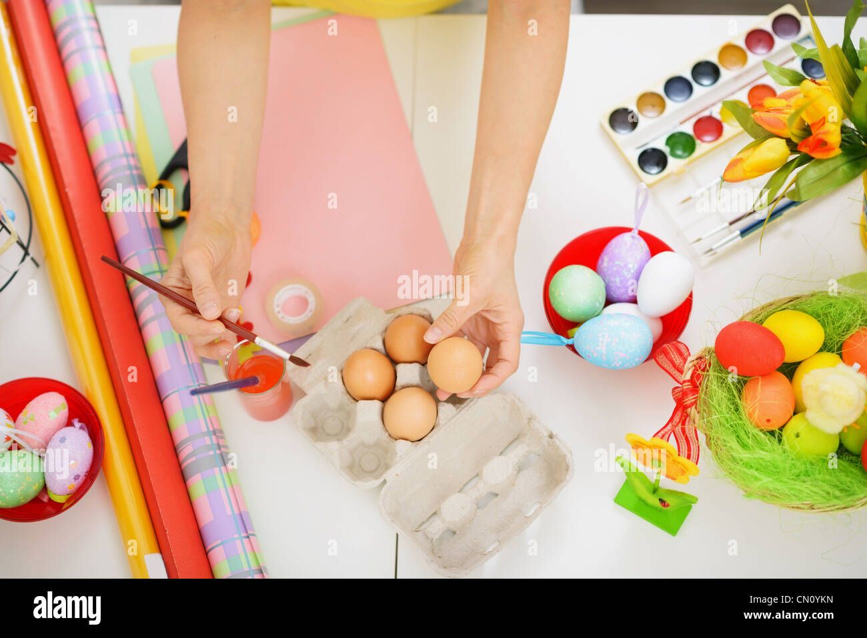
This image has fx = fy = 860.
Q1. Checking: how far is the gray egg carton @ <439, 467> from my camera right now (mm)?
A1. ~690 mm

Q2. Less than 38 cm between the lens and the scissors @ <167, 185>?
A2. no

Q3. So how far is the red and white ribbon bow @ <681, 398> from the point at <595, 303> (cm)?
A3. ~10.1 cm

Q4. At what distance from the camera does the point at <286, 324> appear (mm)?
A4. ~745 mm

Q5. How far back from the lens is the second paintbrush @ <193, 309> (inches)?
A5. ~26.2 in

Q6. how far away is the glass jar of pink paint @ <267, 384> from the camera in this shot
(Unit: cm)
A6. ~68.6 cm

